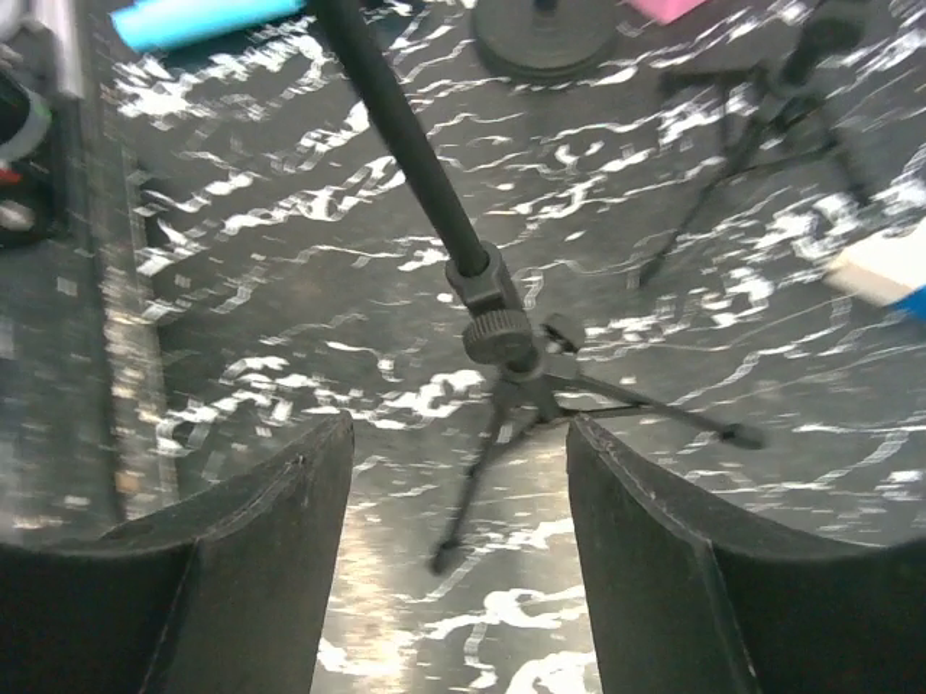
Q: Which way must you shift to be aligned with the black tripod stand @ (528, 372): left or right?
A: right
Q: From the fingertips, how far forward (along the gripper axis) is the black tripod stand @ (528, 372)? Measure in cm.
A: 6.8 centimeters
